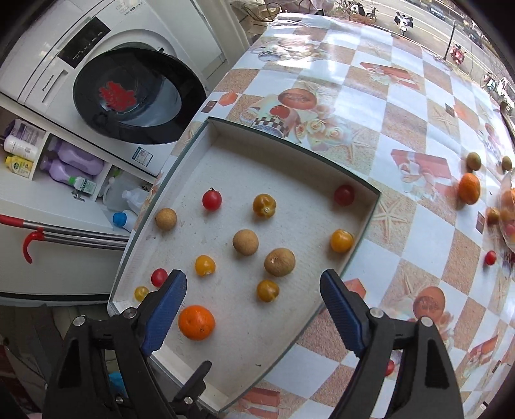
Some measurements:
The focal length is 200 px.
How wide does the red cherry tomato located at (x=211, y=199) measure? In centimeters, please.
roughly 2.2 cm
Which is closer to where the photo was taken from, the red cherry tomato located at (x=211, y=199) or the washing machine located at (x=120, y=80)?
It looks like the red cherry tomato is nearer.
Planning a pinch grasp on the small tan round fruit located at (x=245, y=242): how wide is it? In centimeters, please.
I'd say 2.6 cm.
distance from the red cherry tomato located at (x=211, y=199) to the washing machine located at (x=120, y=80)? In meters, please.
I'd say 0.503 m.
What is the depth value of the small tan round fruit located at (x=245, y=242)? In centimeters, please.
That's 18.3 cm.
